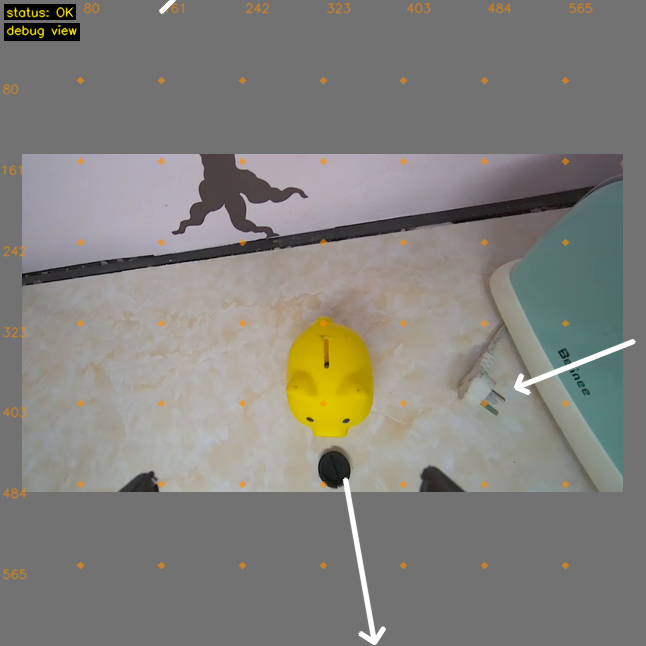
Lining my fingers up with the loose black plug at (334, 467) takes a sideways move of 5.4 cm right.
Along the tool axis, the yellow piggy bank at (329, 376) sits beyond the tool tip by 16.0 cm.
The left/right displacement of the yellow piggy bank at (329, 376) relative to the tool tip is 4.0 cm right.
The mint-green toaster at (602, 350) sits 30.5 cm from the gripper's fingertips.
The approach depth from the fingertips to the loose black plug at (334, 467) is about 16.1 cm.
